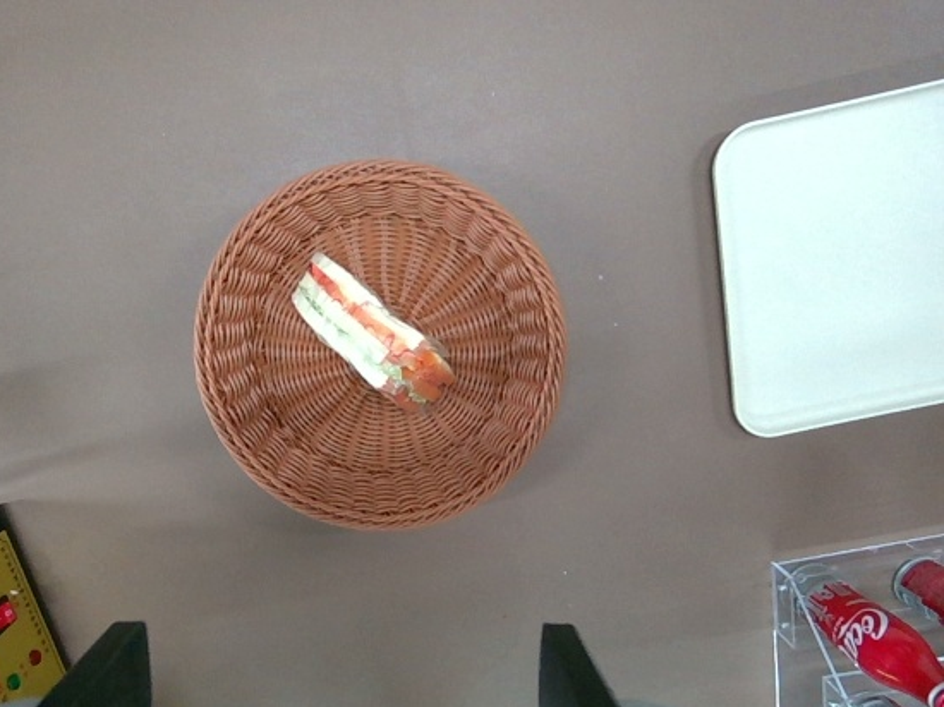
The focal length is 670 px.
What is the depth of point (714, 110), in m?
0.530
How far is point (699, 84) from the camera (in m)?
0.525
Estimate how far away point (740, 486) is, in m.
0.610
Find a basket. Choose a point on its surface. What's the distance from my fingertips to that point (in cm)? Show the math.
Where the fingertips would meet: pixel (350, 634), depth ≈ 16.3 cm
Basket: pixel (266, 414), depth ≈ 57.7 cm
Ahead = object depth − fingertip depth = 57.7 − 16.3 = 41.4 cm
Right of the fingertips ≈ -10.3 cm
Down from the fingertips ≈ -5.8 cm
Total distance = √(ahead² + right² + down²) = √(41.4² + (-10.3)² + (-5.8)²) = 43.1 cm
